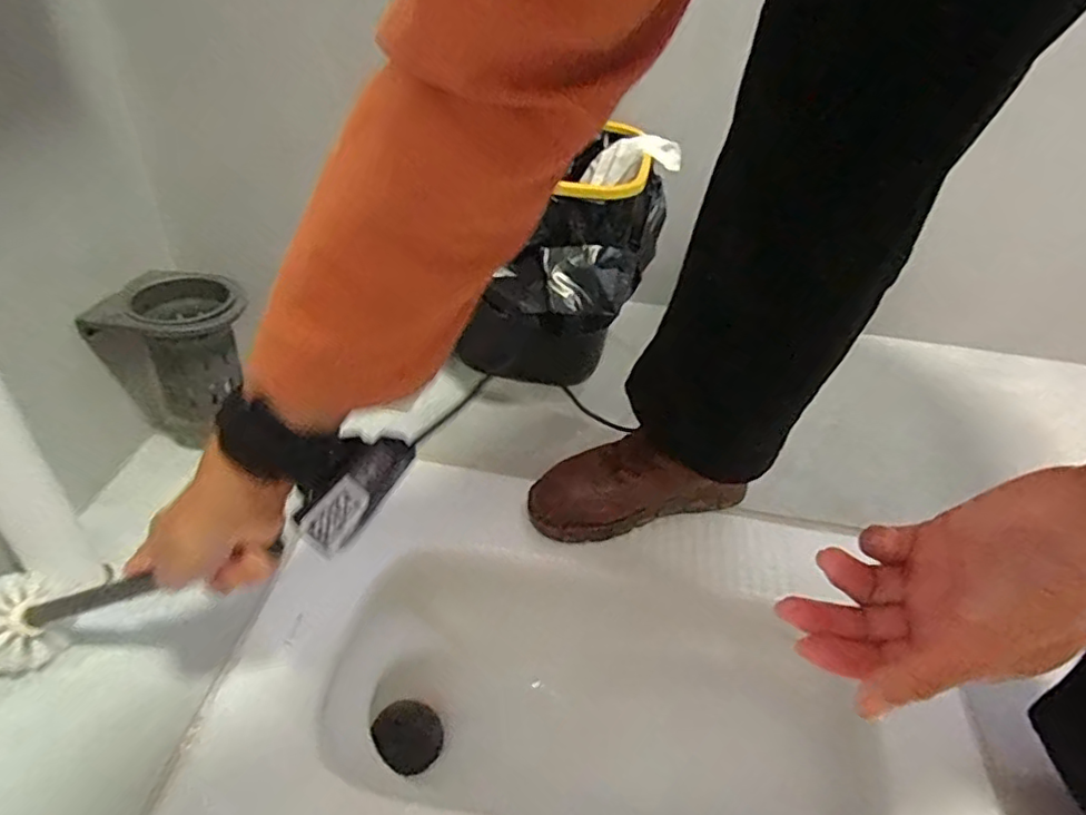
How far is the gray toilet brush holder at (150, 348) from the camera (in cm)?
65.6
